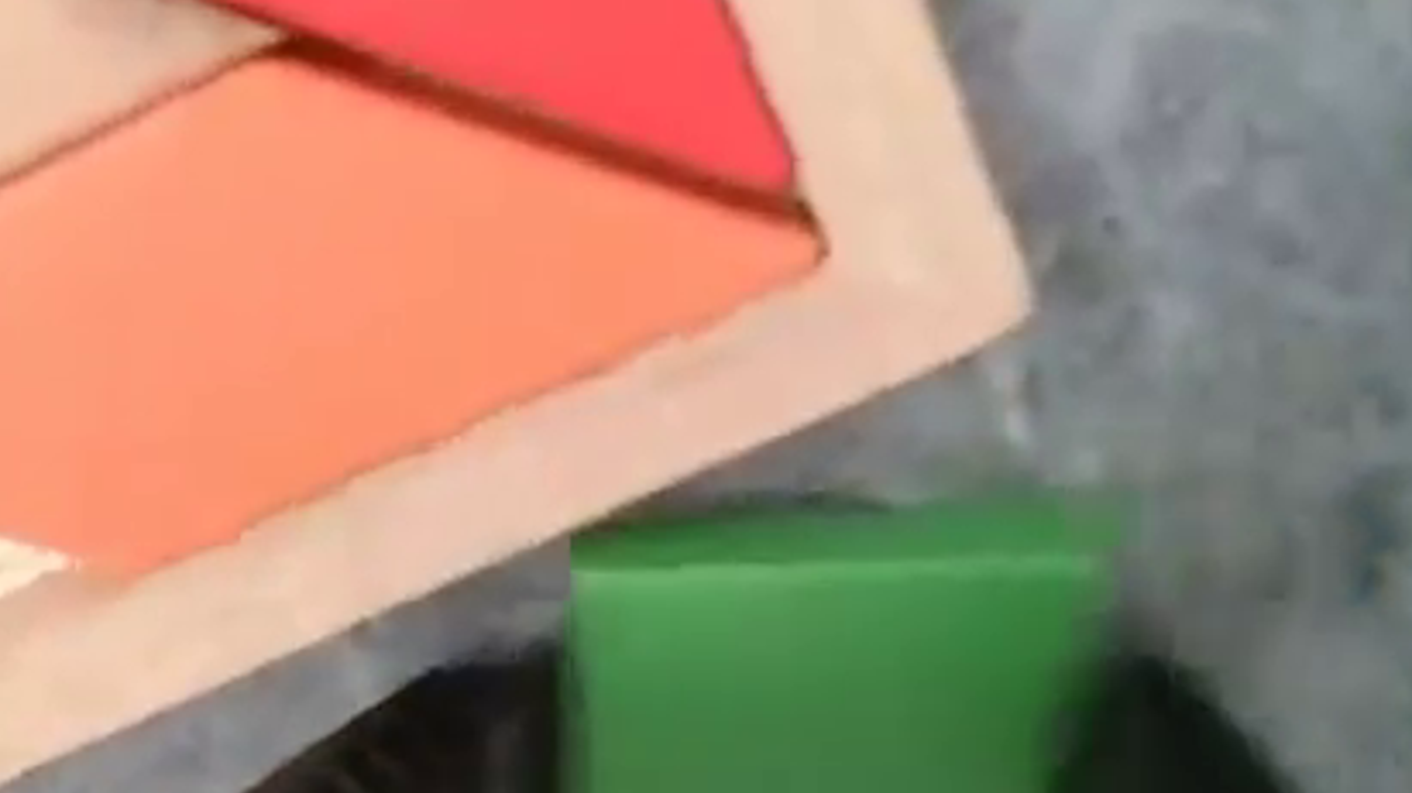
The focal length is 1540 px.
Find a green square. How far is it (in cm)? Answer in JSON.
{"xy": [819, 695], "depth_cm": 10.5}
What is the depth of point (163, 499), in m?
0.099
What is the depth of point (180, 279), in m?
0.093
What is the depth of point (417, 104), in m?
0.089
